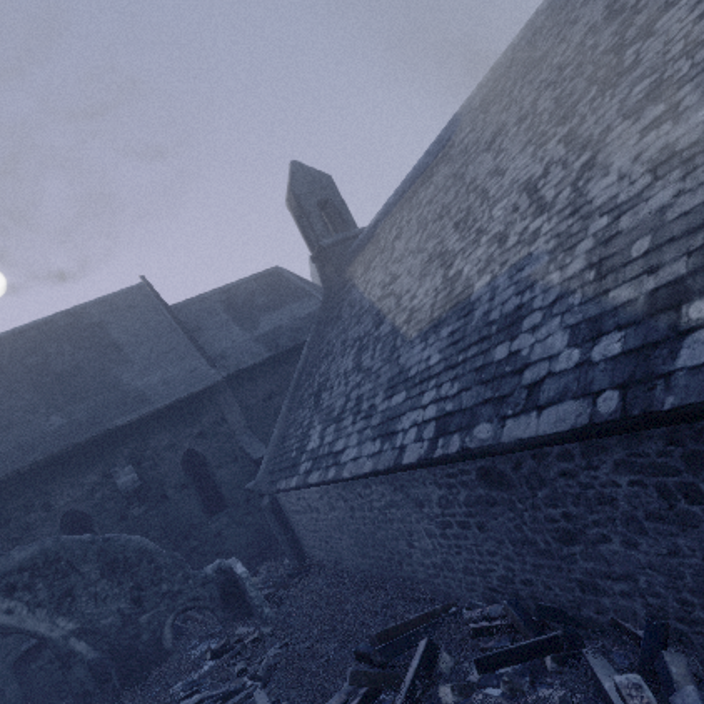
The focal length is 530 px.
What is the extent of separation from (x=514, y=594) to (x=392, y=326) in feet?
19.3

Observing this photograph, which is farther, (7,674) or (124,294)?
(124,294)

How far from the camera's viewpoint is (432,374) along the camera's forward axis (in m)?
8.54

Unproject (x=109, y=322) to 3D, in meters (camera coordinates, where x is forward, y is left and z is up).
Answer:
(22.09, 10.18, 1.12)

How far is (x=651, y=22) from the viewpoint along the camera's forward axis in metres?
7.12

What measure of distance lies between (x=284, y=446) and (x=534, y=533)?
11549 mm

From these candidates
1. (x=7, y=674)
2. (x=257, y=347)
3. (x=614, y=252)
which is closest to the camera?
(x=614, y=252)

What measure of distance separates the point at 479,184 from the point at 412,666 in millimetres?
8089

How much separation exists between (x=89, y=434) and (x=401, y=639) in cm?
1387

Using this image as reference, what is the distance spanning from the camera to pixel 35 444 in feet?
56.5

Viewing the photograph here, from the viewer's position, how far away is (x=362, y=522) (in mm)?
11181

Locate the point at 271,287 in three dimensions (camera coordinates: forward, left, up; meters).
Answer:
(25.11, 3.82, 2.85)

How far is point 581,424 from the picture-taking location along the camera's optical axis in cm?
496

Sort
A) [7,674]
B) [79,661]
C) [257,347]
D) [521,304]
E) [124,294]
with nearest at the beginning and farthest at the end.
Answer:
1. [521,304]
2. [79,661]
3. [7,674]
4. [257,347]
5. [124,294]

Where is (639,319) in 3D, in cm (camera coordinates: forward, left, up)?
(492, -254, 26)

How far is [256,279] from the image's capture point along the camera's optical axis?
1014 inches

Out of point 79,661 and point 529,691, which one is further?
point 79,661

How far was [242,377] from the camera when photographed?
67.8 feet

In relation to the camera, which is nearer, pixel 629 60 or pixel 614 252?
pixel 614 252

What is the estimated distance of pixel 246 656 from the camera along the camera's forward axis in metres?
10.5

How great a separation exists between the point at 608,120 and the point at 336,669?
8491 mm

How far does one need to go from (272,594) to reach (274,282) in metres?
15.3

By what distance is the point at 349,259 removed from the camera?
19.1 metres
